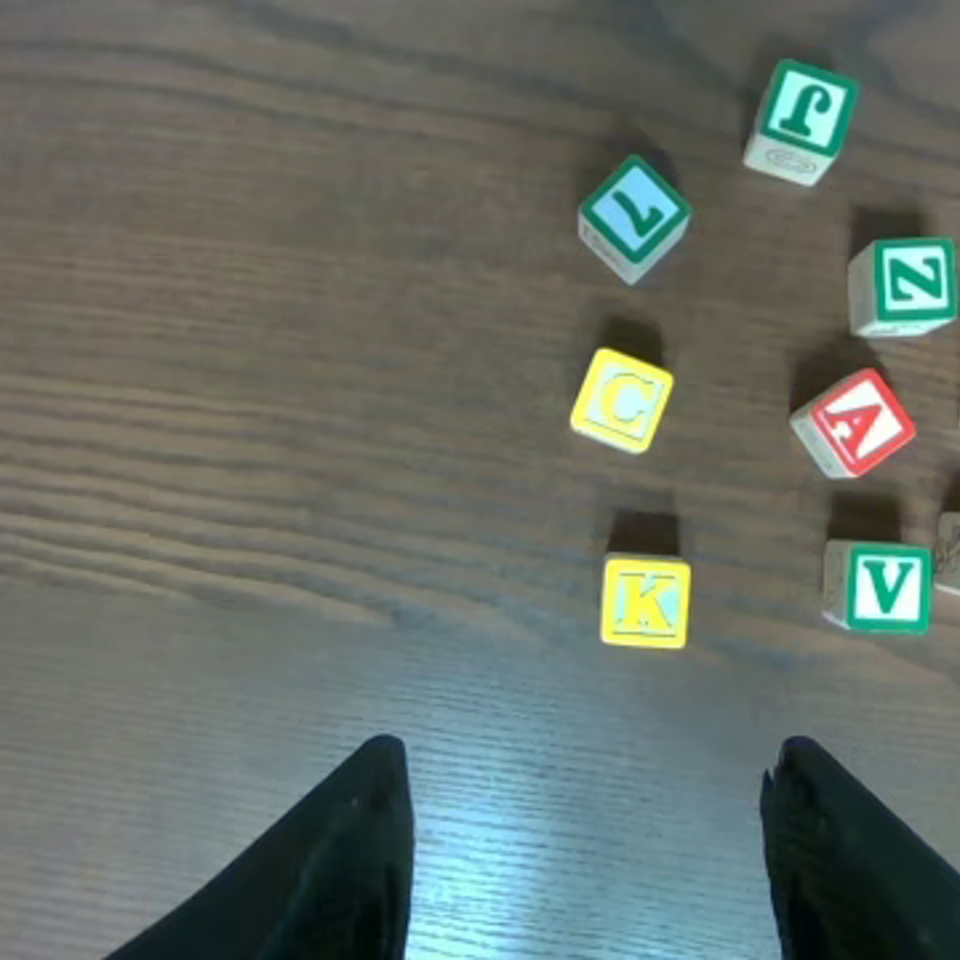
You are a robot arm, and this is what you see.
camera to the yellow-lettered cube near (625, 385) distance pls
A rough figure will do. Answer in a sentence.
From the lens, the yellow-lettered cube near (625, 385) is about 31 centimetres away.
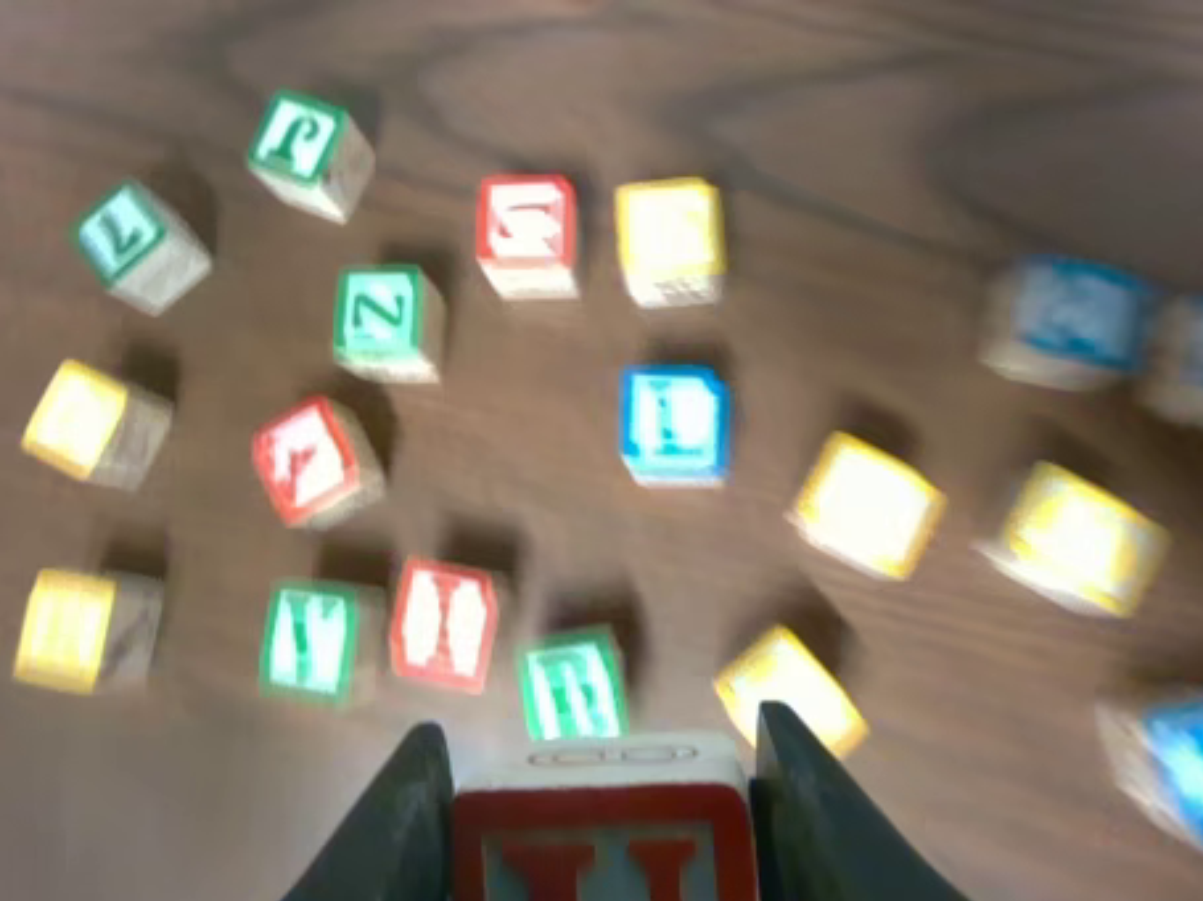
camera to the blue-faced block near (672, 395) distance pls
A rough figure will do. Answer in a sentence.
From the lens, the blue-faced block near (672, 395) is about 27 centimetres away.
